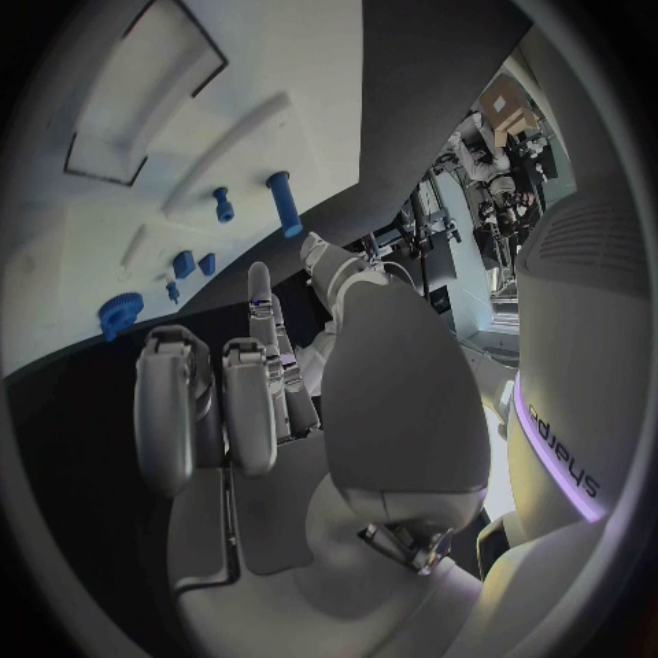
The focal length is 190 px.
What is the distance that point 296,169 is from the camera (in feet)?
0.46

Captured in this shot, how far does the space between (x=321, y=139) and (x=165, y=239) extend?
0.15 meters

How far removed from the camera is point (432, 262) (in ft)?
4.25

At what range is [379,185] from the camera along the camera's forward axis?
267mm

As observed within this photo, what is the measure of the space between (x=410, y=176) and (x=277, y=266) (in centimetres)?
34.8

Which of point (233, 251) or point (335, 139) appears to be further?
point (233, 251)

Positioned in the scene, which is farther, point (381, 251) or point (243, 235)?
point (381, 251)

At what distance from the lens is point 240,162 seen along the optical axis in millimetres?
100

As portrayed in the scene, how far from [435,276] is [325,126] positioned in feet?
4.98

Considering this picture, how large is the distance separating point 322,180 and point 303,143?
6.9 cm

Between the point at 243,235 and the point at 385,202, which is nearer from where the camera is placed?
the point at 243,235

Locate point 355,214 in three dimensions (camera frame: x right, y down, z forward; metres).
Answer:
(0.067, -0.195, 0.362)

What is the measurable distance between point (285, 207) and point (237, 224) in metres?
0.07

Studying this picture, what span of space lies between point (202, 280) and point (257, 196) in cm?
18.0

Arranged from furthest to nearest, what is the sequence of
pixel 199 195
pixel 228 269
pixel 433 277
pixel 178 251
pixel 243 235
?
pixel 433 277 → pixel 228 269 → pixel 243 235 → pixel 178 251 → pixel 199 195

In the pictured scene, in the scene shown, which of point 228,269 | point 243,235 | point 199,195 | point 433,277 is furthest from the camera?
point 433,277

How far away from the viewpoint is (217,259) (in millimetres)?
218

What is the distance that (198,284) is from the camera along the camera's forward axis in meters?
0.27

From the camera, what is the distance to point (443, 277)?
1.33 m

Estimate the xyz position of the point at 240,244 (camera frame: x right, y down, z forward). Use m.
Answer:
(-0.112, -0.090, 0.223)

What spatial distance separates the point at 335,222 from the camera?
353 mm

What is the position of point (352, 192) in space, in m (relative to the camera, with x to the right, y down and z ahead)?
(0.045, -0.171, 0.258)

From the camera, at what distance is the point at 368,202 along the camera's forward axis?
0.32 m
